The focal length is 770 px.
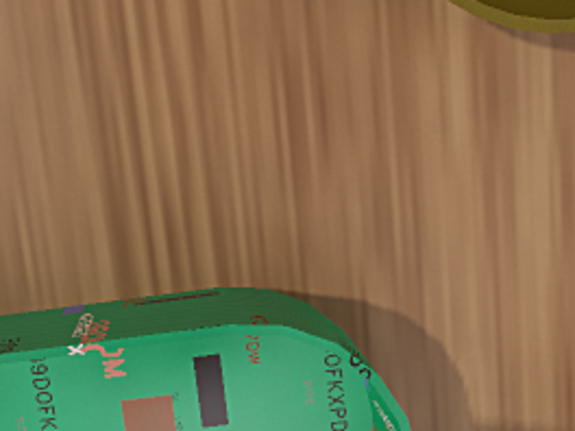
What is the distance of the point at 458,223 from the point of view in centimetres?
22.1

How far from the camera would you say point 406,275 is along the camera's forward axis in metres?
0.220

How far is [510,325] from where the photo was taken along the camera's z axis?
227 millimetres

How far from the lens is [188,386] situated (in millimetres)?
212

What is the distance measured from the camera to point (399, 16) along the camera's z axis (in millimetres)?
211
